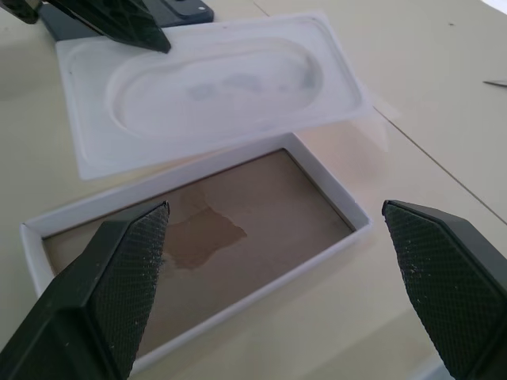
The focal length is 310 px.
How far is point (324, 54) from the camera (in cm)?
20.8
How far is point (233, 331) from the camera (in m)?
0.159
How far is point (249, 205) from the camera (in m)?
0.212
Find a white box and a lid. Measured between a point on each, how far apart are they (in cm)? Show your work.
White box: pixel (120, 197), depth: about 20.0 cm
Lid: pixel (236, 82), depth: about 19.7 cm
Gap in the image plane: about 10.4 cm
Depth gap = 20.0 - 19.7 = 0.3 cm
Distance = sqrt(gap in the image plane^2 + depth gap^2) = sqrt(10.4^2 + 0.3^2) = 10.4 cm
